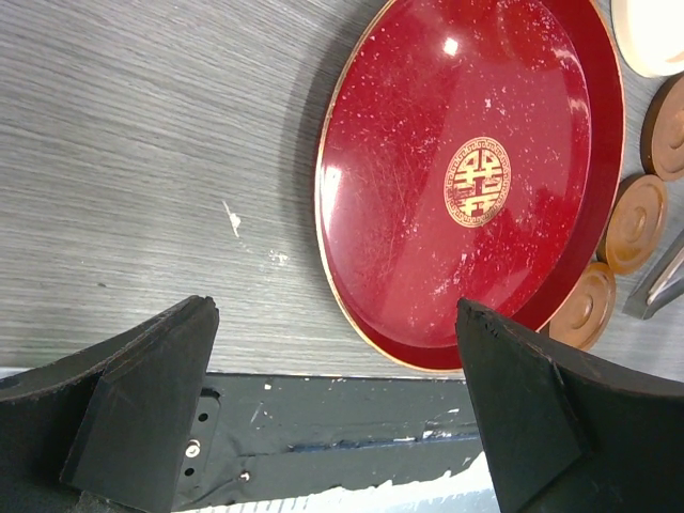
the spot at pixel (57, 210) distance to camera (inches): 8.2
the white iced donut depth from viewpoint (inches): not in frame
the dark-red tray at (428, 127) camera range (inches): 11.5
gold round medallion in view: yep
